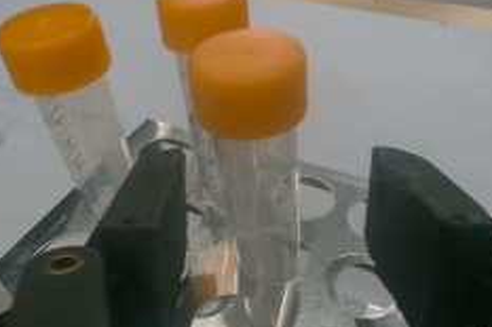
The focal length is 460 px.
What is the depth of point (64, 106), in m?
0.098
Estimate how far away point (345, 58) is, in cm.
34.8
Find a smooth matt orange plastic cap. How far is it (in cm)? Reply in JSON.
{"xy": [250, 62], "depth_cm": 7.7}
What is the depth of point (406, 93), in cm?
31.0
